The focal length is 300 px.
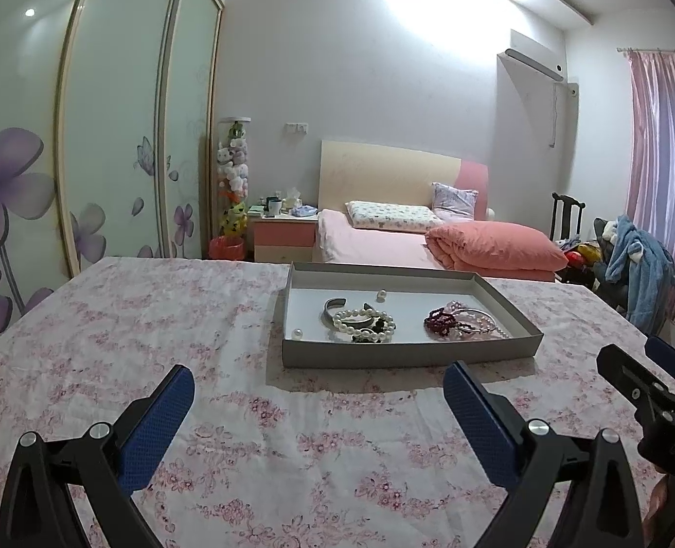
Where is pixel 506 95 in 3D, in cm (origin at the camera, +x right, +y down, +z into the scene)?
(161.4, -166.7, 210.9)

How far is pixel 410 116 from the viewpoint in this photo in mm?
2148

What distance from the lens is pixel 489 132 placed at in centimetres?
224.0

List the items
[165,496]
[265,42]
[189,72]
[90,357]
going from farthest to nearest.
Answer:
1. [265,42]
2. [189,72]
3. [90,357]
4. [165,496]

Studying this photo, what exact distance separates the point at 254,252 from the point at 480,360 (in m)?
2.069

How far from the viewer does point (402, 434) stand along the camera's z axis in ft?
0.725

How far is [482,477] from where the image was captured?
175 millimetres

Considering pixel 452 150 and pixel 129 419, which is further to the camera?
pixel 452 150

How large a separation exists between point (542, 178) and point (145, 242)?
11.110 feet

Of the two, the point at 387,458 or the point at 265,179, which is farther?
the point at 265,179

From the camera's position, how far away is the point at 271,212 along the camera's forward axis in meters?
2.085

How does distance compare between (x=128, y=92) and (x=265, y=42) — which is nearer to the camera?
(x=128, y=92)

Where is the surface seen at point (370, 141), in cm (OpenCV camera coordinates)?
(26.9, -104.5, 220.2)

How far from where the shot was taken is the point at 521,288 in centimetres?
54.2

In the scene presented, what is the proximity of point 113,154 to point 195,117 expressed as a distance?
975 millimetres

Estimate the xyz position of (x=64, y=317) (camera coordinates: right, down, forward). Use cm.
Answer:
(-38.0, 6.0, 28.7)

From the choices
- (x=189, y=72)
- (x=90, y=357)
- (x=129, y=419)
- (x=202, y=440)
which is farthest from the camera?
(x=189, y=72)

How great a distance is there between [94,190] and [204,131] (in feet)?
4.431

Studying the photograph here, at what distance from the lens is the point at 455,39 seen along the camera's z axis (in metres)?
1.884

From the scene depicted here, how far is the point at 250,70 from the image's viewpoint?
1.874 meters

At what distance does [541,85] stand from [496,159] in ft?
3.709

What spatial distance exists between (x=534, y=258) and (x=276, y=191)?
1858 mm

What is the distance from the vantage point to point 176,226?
5.302 feet
